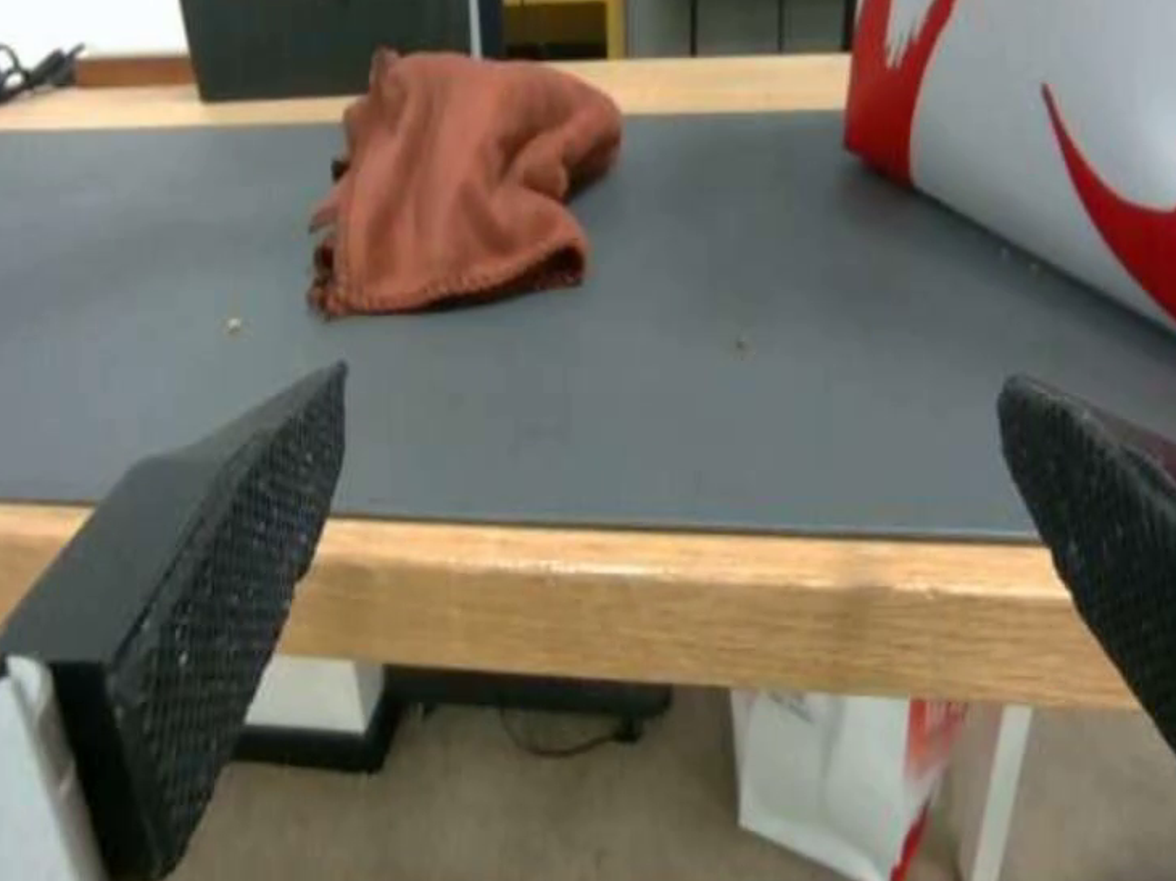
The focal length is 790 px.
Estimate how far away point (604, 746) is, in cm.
110.2
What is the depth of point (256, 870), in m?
1.02
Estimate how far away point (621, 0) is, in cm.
239.3
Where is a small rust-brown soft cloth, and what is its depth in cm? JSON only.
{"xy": [469, 150], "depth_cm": 30.0}
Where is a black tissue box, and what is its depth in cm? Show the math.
Pixel: (271, 34)
Edge pixels: (187, 40), (468, 23)
Apparent size = √((468 - 187)² + (40 - 23)²) = 282 px
Physical size ≈ 23.8 cm
Distance = focal length · physical size / apparent size = 790 · 23.8 / 282 = 66.7 cm
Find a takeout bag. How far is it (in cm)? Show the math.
Pixel: (840, 775)
Edge pixels: (738, 784), (931, 795)
Apparent size = √((931 - 738)² + (795 - 784)²) = 193 px
Physical size ≈ 22.7 cm
Distance = focal length · physical size / apparent size = 790 · 22.7 / 193 = 92.9 cm
